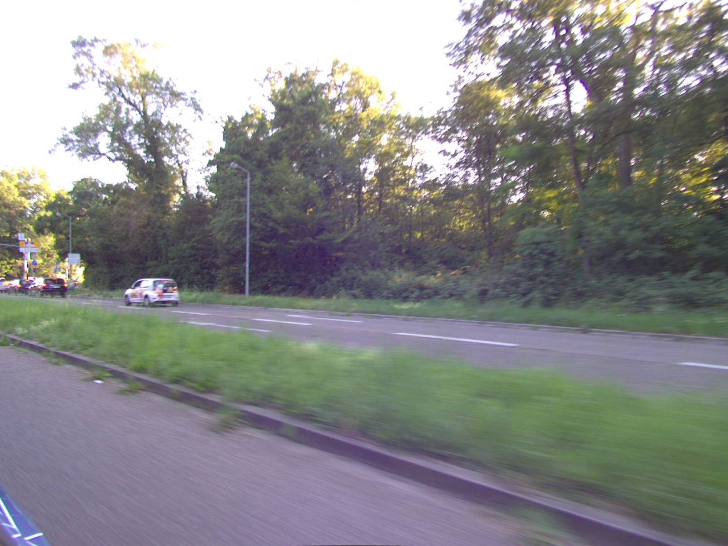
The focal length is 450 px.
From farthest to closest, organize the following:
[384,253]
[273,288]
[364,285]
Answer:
[273,288]
[384,253]
[364,285]

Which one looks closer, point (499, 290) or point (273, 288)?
point (499, 290)

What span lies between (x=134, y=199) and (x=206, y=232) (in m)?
16.4

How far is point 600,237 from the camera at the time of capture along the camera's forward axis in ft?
59.9

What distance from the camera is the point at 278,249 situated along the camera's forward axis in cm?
2630

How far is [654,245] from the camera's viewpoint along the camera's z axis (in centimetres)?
1732

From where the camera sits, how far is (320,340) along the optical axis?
10758 mm

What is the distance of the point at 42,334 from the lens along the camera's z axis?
10.3 m

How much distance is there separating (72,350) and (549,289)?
52.4 feet

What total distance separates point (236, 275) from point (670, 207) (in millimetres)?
25406

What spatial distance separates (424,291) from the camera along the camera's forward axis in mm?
22431

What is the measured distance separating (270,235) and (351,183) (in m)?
5.81

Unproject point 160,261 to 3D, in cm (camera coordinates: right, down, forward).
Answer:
(-1805, -100, 3995)

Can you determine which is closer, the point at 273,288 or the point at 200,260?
the point at 273,288

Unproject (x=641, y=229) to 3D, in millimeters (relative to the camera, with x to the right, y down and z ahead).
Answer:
(11175, -1714, 18516)

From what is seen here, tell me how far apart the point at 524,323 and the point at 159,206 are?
1365 inches

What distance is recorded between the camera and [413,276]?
86.2ft

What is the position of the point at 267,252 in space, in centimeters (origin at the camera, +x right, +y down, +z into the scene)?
(-675, -135, 3141)

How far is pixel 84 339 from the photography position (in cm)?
882

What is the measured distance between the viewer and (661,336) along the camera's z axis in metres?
11.0

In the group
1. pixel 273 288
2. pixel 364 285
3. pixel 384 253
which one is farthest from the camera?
pixel 273 288

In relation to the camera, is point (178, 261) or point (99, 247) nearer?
point (178, 261)

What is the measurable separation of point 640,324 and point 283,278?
20.6 m
